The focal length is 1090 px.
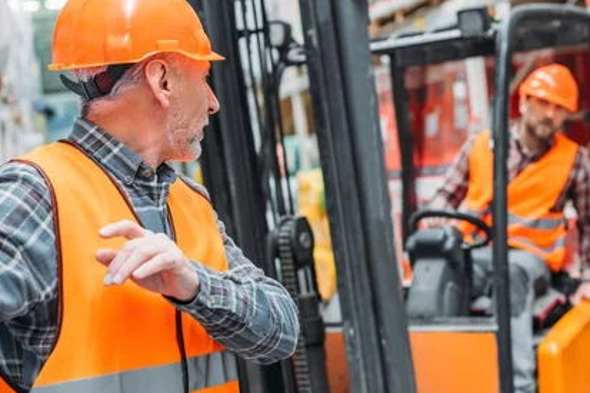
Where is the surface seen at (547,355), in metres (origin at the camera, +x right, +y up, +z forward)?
(0.90, -0.56, 3.85)

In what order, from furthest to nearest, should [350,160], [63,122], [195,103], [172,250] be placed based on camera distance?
[63,122]
[350,160]
[195,103]
[172,250]

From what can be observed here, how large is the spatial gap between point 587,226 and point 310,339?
60.8 inches

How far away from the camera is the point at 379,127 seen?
3302mm

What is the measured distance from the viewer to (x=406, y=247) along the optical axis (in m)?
4.36

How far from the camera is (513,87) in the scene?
6.05m

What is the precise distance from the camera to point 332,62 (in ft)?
10.6

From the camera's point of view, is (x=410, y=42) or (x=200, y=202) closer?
(x=200, y=202)

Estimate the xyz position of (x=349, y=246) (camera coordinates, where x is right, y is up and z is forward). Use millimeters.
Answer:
(162, -149, 3252)

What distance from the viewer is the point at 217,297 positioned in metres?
1.79

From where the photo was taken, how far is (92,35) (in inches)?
74.8

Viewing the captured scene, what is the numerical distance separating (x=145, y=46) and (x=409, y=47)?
2.68 metres

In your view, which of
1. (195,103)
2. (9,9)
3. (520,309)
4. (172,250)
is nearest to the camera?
(172,250)

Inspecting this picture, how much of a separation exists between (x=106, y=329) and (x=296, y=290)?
1654 millimetres

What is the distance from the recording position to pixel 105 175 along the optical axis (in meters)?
1.88

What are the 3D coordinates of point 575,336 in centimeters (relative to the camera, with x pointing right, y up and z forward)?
(102, -51, 396)

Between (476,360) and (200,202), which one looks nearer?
(200,202)

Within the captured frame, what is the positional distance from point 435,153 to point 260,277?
3104 millimetres

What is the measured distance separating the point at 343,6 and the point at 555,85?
5.20ft

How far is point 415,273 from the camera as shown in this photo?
13.6 ft

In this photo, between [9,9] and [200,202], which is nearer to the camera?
[200,202]

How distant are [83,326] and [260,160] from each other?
1848 millimetres

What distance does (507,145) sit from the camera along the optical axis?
3.66 m
